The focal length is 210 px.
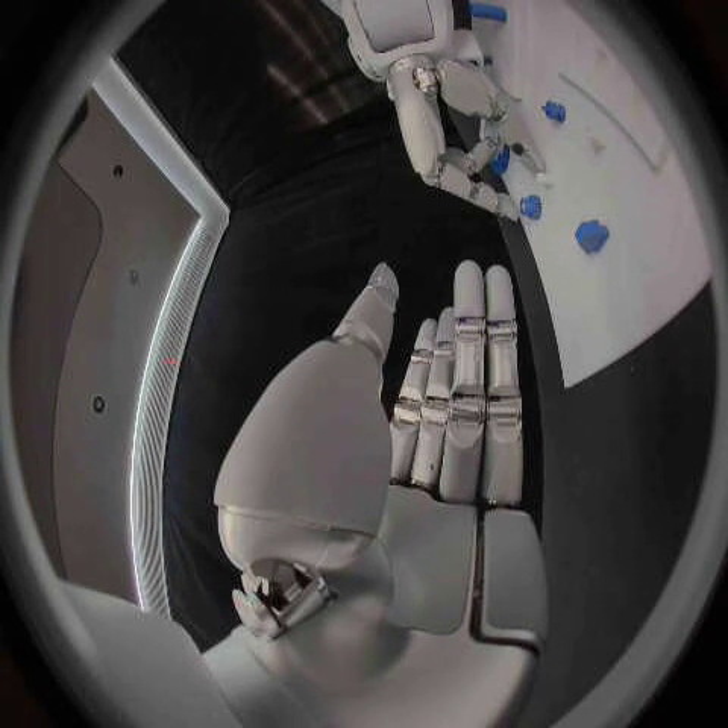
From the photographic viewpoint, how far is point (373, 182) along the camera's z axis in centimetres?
98.3

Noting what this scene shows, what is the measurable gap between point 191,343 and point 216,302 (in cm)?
24.1

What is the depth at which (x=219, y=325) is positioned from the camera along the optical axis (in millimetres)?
921

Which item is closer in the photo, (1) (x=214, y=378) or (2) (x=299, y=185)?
(1) (x=214, y=378)

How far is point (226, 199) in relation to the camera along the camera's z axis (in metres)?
1.208

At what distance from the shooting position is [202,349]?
2.946 ft

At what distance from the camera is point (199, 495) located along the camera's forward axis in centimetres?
67.7

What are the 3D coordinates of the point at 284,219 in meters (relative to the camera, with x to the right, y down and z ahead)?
(-0.499, -0.704, 1.073)

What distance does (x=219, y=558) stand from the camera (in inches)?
22.91

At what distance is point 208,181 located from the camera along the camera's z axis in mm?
1027

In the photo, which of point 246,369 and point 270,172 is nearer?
point 246,369

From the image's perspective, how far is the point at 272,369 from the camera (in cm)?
77.9

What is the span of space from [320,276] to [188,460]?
3.144 ft

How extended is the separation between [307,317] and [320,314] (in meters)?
0.061

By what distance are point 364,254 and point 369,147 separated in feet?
2.838

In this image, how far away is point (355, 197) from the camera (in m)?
0.978

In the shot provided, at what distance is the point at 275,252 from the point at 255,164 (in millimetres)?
781

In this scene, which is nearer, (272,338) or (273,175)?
(272,338)

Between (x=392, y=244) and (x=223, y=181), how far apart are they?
1.423 m

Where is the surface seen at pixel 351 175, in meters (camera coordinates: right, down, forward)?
(-0.097, -0.929, 1.062)

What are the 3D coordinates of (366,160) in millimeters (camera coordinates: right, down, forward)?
(-4, -1054, 1081)
